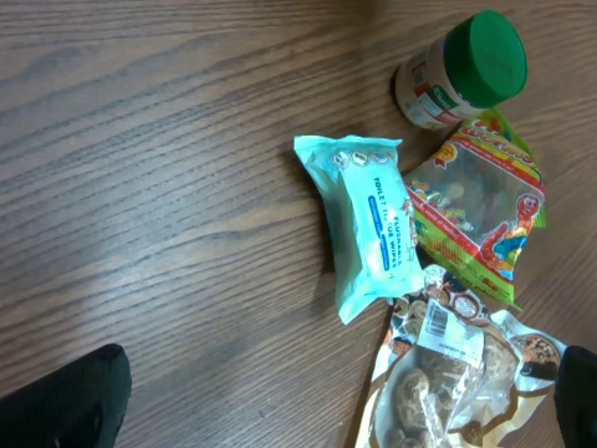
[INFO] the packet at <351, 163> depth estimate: 0.26 m.
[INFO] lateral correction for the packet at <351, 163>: Right 0.01 m.
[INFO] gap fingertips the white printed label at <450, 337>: 0.23 m.
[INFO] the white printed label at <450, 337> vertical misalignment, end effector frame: Down 0.14 m.
